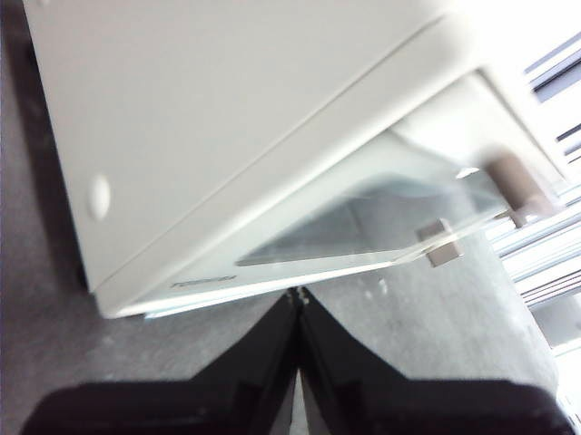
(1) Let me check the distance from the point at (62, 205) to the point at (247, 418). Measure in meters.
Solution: approx. 0.218 m
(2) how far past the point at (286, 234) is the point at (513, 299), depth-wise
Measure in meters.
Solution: approx. 0.721 m
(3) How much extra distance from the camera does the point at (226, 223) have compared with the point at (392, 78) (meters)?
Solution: approx. 0.034 m
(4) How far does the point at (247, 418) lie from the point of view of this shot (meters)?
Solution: approx. 0.064 m
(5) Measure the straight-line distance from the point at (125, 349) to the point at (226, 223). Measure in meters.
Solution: approx. 0.133 m
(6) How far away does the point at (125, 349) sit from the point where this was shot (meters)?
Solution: approx. 0.225 m
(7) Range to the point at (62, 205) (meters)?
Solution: approx. 0.237 m
